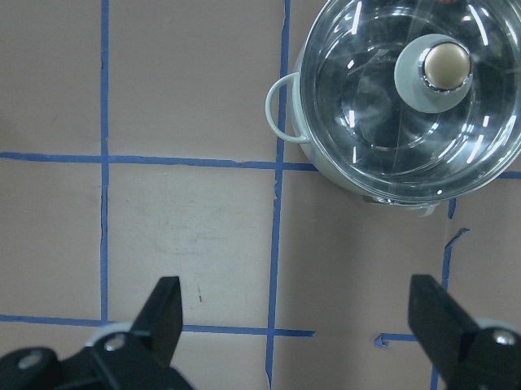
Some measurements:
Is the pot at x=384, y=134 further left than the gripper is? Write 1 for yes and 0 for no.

0

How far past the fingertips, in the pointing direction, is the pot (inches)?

12.9in

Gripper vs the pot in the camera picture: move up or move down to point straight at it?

up

